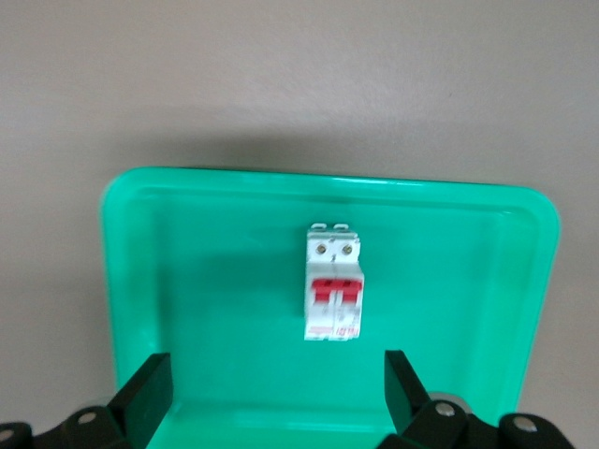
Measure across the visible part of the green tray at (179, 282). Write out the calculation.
Real size ≈ 33.3 cm
Edge pixels: (109, 308), (541, 308)
Size in the image = 541 - 109 = 432 px
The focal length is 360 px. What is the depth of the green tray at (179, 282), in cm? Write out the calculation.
Depth = focal length × real size / size in the image = 360 × 33.3 / 432 = 27.7 cm
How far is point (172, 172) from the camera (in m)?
0.25
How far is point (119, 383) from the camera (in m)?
0.29
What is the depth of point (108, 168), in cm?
27.7
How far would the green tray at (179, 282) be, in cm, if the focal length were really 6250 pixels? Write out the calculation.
Depth = focal length × real size / size in the image = 6250 × 33.3 / 432 = 481.8 cm
